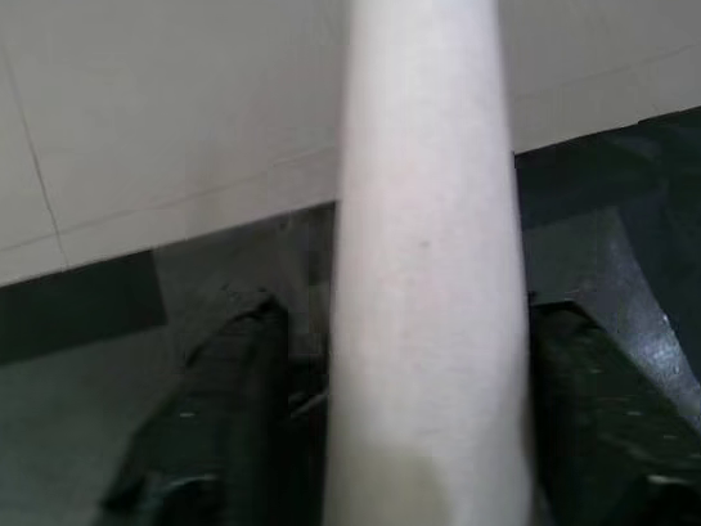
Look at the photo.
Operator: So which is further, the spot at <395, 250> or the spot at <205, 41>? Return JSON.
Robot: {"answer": "spot at <205, 41>"}
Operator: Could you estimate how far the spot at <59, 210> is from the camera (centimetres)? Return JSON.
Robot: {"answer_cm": 79.3}
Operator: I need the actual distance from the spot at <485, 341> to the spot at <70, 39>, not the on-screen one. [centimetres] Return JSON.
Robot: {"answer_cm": 96.8}
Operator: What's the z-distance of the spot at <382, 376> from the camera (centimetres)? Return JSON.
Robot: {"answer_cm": 7.4}
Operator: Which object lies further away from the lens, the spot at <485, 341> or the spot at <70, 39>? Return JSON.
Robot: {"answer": "spot at <70, 39>"}
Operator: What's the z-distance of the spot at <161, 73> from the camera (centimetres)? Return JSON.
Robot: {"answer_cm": 84.0}
